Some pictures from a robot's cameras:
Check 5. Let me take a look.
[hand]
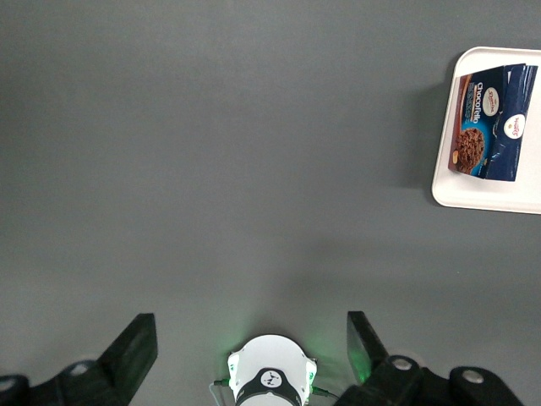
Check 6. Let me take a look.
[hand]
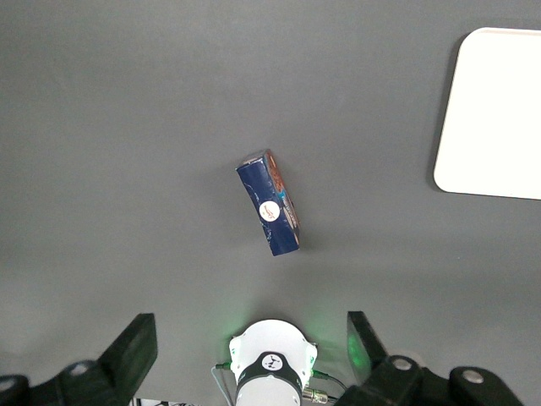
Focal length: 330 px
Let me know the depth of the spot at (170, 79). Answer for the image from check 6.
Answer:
I'd say 21.2 inches.
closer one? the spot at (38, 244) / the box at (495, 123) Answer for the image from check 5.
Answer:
The box at (495, 123) is closer.
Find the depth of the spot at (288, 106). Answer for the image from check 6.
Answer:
It's roughly 21.5 inches from the lens.
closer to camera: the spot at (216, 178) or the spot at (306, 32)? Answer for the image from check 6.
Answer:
the spot at (306, 32)
